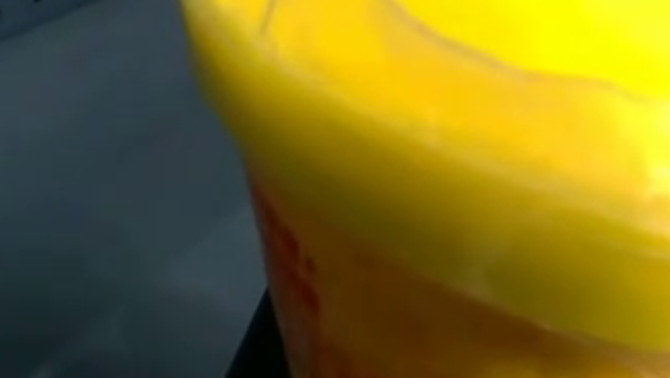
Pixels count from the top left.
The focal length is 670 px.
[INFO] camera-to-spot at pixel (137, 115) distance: 12.6 inches.
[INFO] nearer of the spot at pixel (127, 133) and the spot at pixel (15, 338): The spot at pixel (15, 338).
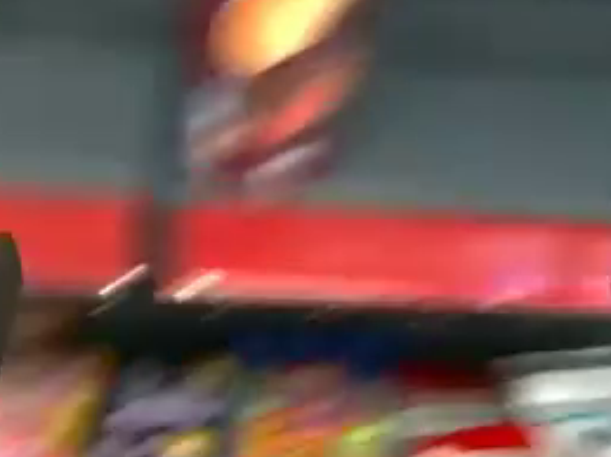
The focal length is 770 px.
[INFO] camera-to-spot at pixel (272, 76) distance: 12.5 inches.
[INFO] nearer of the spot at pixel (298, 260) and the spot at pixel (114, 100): The spot at pixel (298, 260).
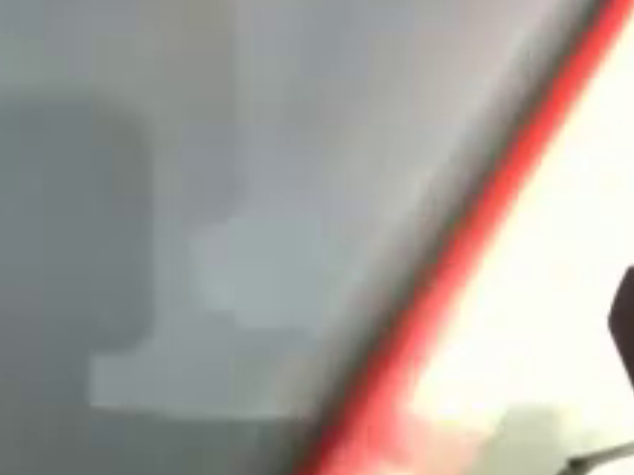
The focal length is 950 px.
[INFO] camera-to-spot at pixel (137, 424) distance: 6.4 inches.
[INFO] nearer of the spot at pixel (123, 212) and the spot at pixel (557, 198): The spot at pixel (123, 212).
